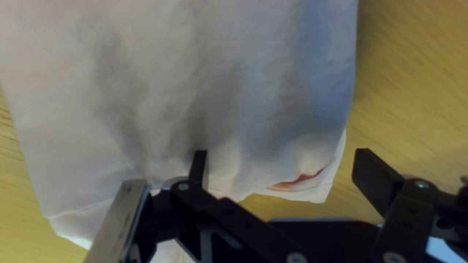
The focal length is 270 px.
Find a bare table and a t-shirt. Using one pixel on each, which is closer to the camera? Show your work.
Bare table: pixel (413, 91), depth ~ 20.6 cm
T-shirt: pixel (164, 91), depth ~ 15.6 cm
Comparison: 15.6 < 20.6
Closer to the camera: t-shirt
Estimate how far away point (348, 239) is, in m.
0.088
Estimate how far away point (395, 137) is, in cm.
22.0
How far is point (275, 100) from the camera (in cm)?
16.1
